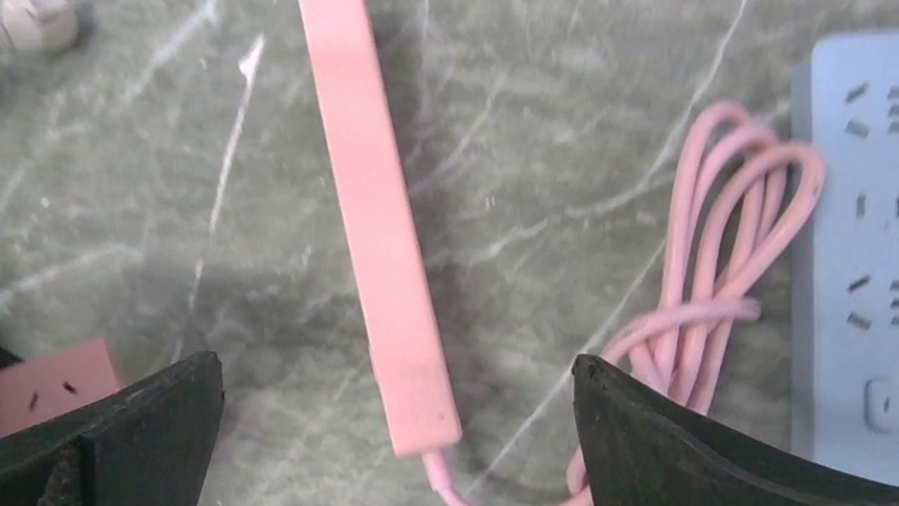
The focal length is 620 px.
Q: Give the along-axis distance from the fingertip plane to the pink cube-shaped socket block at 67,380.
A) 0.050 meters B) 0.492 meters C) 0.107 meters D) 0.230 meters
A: A)
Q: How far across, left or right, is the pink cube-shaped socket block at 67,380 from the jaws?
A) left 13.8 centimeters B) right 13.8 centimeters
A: A)
